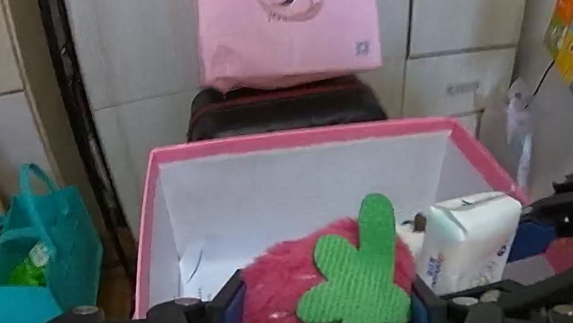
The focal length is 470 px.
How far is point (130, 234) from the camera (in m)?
1.077
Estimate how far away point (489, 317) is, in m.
0.094
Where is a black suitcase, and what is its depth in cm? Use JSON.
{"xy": [341, 100], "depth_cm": 82.9}
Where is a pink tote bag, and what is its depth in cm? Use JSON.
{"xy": [286, 7], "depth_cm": 76.3}
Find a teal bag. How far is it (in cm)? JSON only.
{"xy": [54, 207], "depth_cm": 87.0}
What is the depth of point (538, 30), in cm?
105.1
